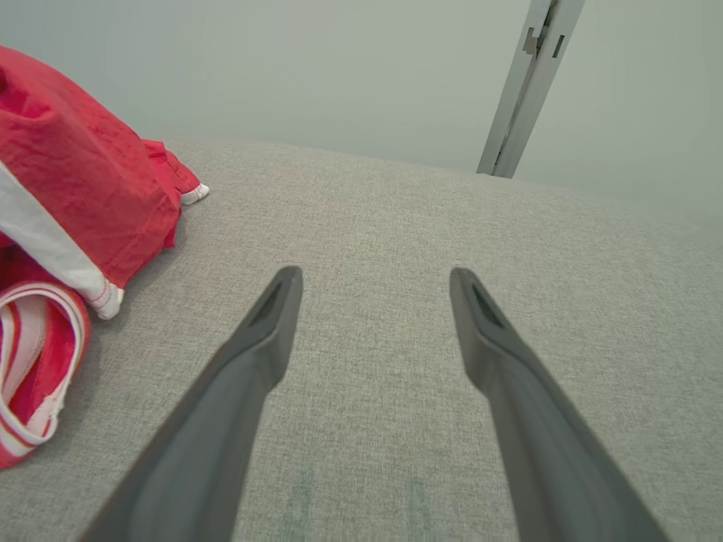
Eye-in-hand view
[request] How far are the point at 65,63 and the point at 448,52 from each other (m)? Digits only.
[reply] 0.676
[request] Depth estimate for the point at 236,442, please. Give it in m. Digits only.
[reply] 0.068
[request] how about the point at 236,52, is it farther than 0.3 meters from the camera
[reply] Yes.
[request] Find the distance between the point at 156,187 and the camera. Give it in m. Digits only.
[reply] 0.224
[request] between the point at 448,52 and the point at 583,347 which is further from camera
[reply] point at 448,52
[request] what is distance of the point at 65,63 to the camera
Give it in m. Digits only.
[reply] 0.626
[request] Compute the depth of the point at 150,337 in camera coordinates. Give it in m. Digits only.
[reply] 0.205
